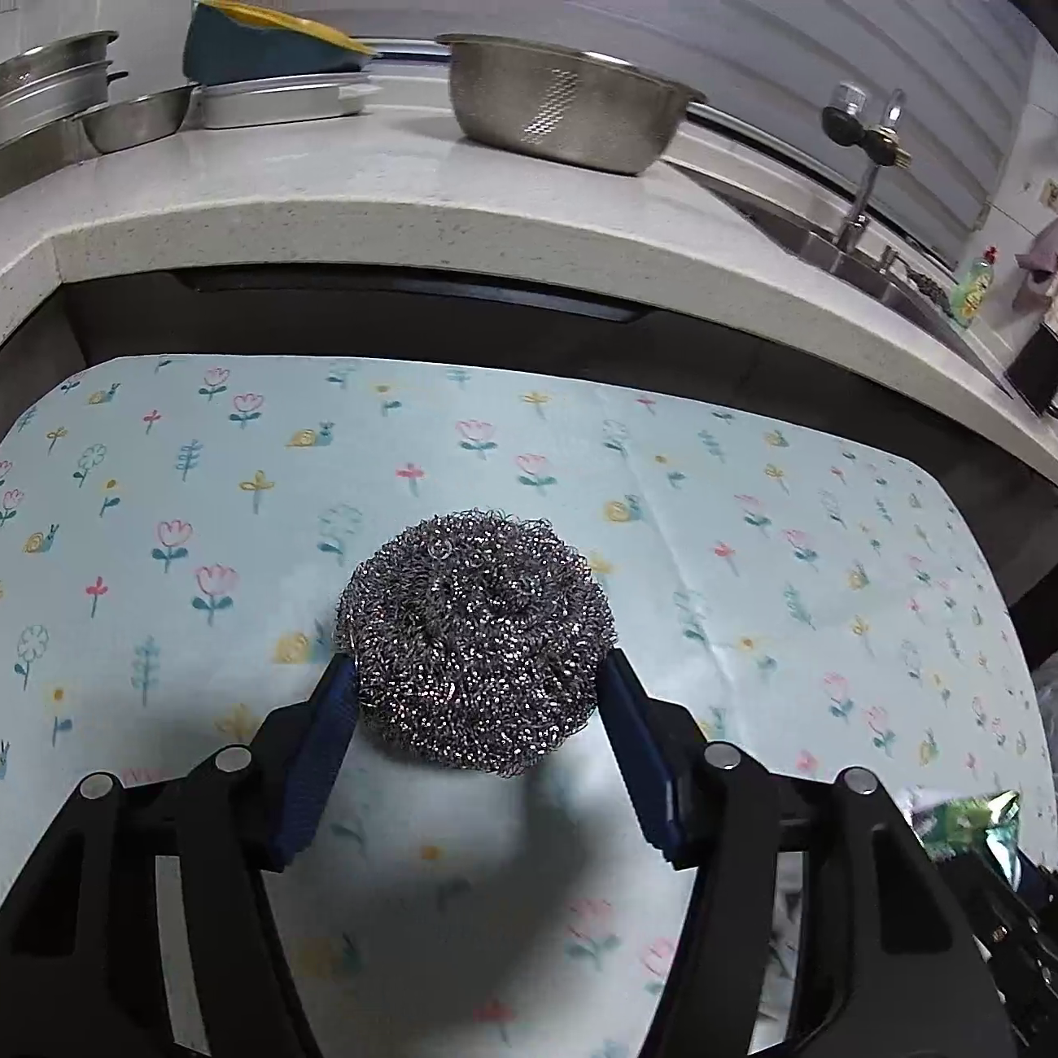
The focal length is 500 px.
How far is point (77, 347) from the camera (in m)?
0.26
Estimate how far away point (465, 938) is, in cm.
10.2
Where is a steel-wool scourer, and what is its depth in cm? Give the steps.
Location: (473, 642)
Opposite edges: (336, 613), (600, 665)
Size in the image = √((600 − 336)² + (665 − 613)²) = 269 px
Actual size ≈ 6.3 cm
Depth = focal length × actual size / size in the image = 500 × 6.3 / 269 = 11.7 cm
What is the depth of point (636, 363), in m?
0.31
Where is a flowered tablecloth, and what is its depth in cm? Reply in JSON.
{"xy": [146, 505], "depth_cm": 17.6}
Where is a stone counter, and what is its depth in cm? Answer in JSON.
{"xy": [351, 203], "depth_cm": 22.1}
